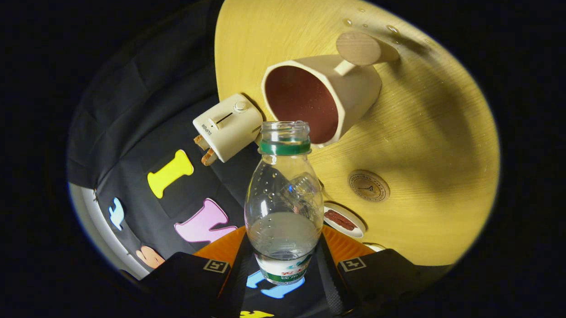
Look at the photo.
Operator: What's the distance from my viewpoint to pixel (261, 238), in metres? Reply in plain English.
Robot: In camera coordinates, pixel (261, 238) has a depth of 0.092 m.
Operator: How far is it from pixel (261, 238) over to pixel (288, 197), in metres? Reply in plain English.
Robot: A string stretched from pixel (261, 238) to pixel (288, 197) would measure 0.043 m.
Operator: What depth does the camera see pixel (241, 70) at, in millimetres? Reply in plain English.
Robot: Pixel (241, 70) has a depth from the camera of 292 mm.
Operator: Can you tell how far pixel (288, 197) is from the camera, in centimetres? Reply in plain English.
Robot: Pixel (288, 197) is at a depth of 8.8 cm.
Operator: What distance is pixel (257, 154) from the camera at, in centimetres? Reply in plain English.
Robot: The camera is separated from pixel (257, 154) by 68.0 cm.
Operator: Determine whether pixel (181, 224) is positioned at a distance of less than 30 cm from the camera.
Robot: No.
